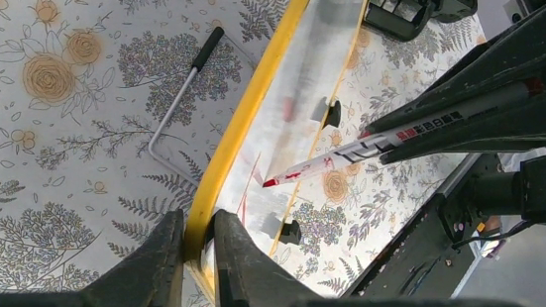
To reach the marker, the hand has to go right.
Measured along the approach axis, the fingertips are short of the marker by 57 mm.
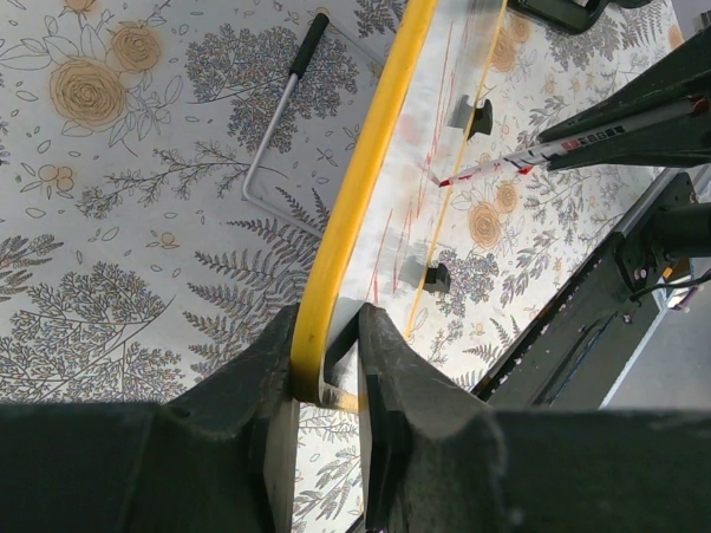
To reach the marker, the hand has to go right.
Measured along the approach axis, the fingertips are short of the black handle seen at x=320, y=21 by 283 mm.
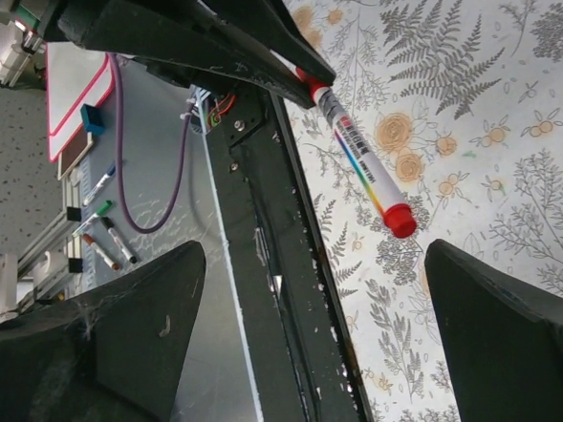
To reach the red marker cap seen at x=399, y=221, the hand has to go right.
